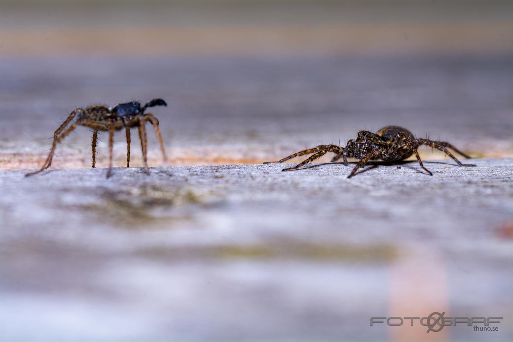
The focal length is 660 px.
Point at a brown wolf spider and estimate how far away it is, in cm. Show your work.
Position in the image: (376, 149)
Edges: (263, 163), (467, 155)
Size in the image = sqrt((467 - 263)^2 + (163 - 155)^2) = 204 px
Actual size ≈ 1.4 cm
Depth = focal length * actual size / size in the image = 660 * 1.4 / 204 = 4.5 cm
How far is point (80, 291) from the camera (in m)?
0.03
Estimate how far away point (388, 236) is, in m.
0.03
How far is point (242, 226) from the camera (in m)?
0.03
